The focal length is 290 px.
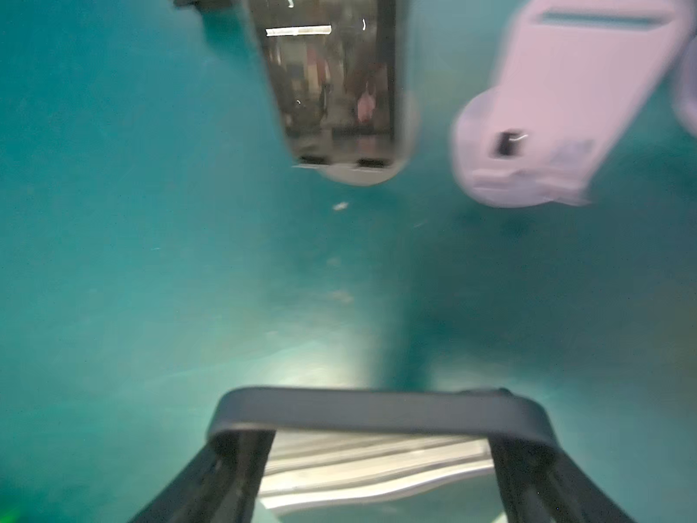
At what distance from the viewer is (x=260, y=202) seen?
229mm

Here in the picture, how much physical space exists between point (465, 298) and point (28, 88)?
441 mm

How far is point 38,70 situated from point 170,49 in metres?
0.147

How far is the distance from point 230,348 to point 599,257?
0.253 metres

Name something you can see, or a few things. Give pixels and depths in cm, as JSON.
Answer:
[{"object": "mat", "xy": [131, 280], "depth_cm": 24.9}, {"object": "lilac stand", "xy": [561, 113], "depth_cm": 12.5}, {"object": "phone", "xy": [339, 87], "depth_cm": 13.8}]

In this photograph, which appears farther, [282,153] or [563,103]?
[282,153]

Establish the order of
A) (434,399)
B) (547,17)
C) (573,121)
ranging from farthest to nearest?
(573,121)
(547,17)
(434,399)

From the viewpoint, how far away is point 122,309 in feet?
0.812

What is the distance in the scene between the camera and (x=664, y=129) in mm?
168

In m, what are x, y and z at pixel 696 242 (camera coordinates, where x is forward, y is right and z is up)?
(0.159, 0.210, 0.011)

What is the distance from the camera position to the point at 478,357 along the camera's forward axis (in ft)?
0.599

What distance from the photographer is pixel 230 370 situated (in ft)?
0.722

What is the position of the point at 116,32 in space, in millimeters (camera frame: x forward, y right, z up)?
(283, -220, 205)

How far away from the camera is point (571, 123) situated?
127 mm

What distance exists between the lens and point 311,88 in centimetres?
14.0

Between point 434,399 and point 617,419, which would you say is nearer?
point 434,399

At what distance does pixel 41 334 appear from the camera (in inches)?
10.35

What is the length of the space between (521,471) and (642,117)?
0.225 metres
